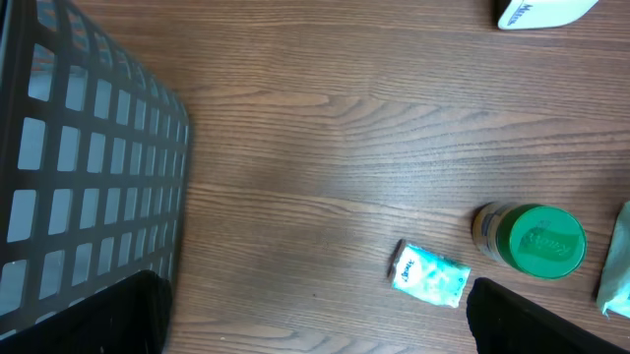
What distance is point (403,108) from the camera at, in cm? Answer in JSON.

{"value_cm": 37.8}

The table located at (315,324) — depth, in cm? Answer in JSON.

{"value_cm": 37.9}

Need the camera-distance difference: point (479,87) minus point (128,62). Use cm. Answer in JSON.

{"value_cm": 13.1}

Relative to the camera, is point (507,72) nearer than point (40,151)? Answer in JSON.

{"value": false}

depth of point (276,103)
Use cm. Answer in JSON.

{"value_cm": 39.1}

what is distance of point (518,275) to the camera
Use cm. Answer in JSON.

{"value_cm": 36.2}

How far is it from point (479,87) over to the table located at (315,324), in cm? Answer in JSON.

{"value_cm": 34.1}

